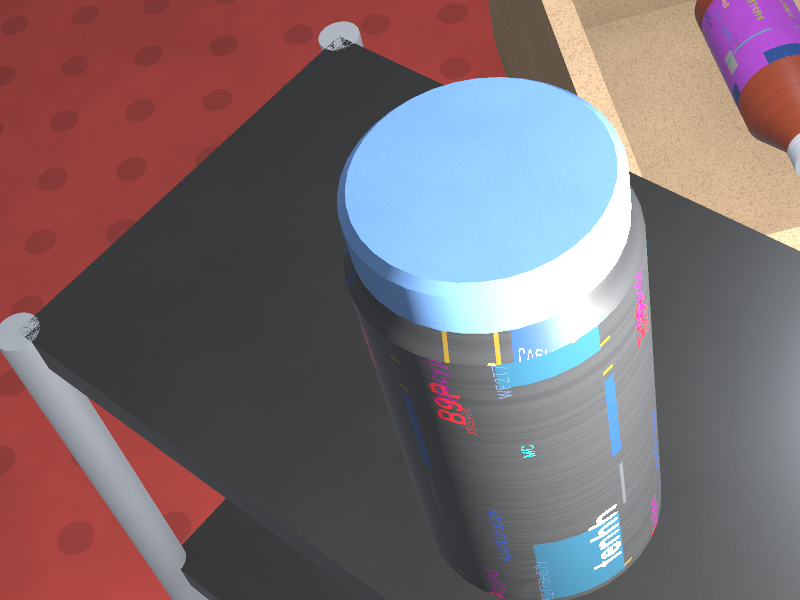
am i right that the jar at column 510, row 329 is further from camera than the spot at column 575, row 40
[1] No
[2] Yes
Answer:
[1]
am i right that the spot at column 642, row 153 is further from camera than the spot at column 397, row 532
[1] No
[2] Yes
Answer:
[2]
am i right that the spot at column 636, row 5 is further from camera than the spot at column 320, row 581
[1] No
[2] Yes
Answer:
[2]
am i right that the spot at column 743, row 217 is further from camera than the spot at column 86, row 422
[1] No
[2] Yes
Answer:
[2]
